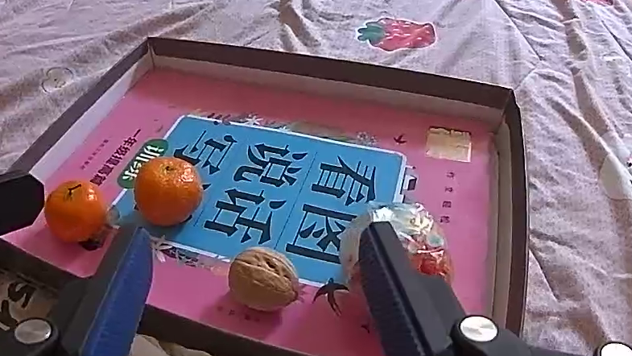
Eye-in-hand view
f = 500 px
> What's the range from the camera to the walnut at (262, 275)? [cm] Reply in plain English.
The distance between the lens and the walnut at (262, 275) is 22 cm.
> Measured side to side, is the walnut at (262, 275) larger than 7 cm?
No
